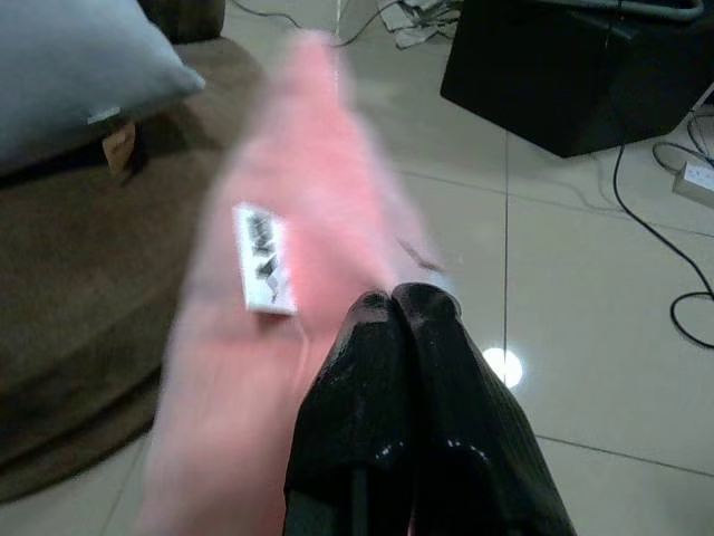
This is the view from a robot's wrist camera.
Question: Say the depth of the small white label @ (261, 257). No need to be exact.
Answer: approx. 13 cm

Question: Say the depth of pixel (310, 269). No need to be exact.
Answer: approx. 13 cm

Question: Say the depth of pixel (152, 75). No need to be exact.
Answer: approx. 41 cm

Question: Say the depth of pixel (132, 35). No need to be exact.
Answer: approx. 40 cm

